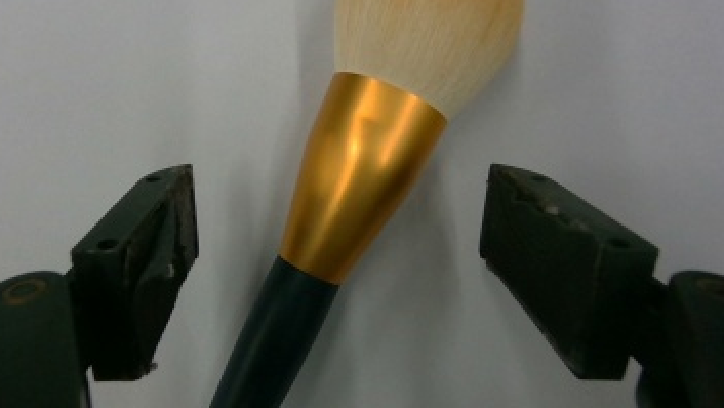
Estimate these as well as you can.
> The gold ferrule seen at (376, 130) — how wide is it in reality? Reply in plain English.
Edge to edge, the gold ferrule seen at (376, 130) spans 0.028 m.
